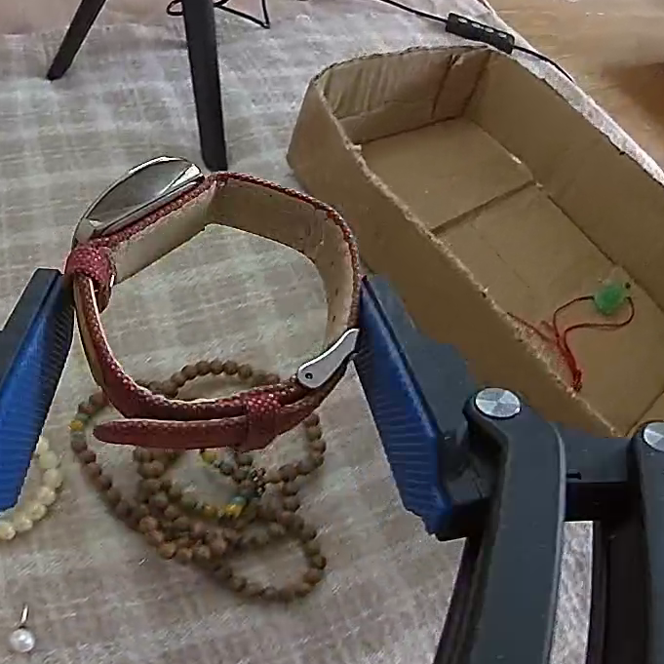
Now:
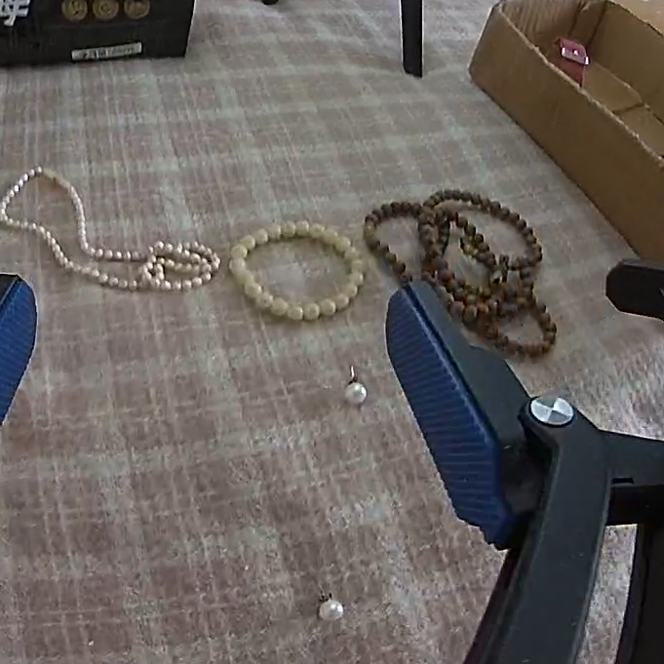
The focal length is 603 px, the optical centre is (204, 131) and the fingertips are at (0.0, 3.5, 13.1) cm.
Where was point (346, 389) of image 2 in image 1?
[12, 635]
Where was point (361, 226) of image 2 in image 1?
[71, 419]
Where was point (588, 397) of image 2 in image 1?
[364, 646]
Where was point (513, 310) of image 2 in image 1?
[262, 540]
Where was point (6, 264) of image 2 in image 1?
out of view
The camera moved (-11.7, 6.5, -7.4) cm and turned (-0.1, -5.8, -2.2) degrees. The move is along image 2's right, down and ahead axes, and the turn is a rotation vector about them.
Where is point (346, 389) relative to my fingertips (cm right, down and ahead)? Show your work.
In image 1: (12, 635)
Lens distortion: too large to triangulate
Estimated depth ≈ 22.7 cm
Right of the camera ≈ 5.8 cm
Down from the camera ≈ 10.6 cm
Offset = (right, down, depth) − fingertips = (5.8, 10.6, 22.7) − (0.0, 3.5, 13.1) = (5.8, 7.1, 9.6) cm
Between the fingers? no
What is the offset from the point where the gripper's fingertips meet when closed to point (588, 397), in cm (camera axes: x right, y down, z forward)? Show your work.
In image 1: (364, 646)
Lens distortion: too large to triangulate
Estimated depth ≈ 22.3 cm
Right of the camera ≈ 18.3 cm
Down from the camera ≈ 12.7 cm
Offset = (right, down, depth) − fingertips = (18.3, 12.7, 22.3) − (0.0, 3.5, 13.1) = (18.3, 9.2, 9.2) cm
Between the fingers? no
